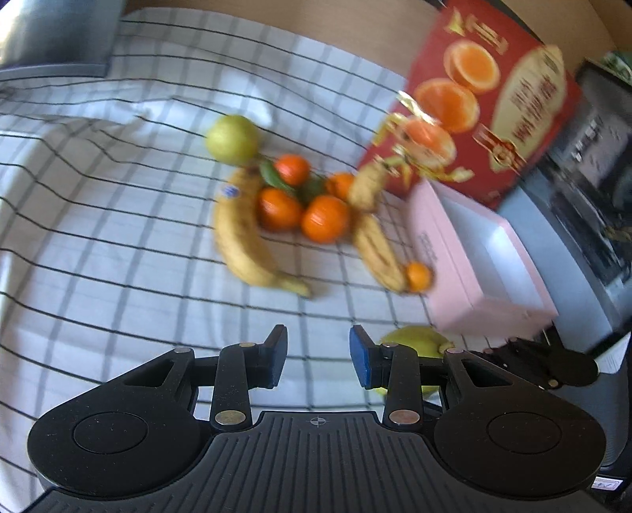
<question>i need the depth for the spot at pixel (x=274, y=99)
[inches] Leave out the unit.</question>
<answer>13.6</answer>
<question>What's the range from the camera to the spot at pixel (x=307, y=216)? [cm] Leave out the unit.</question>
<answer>27.6</answer>
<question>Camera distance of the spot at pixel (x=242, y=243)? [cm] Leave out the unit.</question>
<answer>22.2</answer>
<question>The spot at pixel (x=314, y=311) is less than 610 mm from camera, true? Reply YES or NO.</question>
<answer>YES.</answer>
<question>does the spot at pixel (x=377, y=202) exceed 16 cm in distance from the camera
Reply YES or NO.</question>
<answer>YES.</answer>
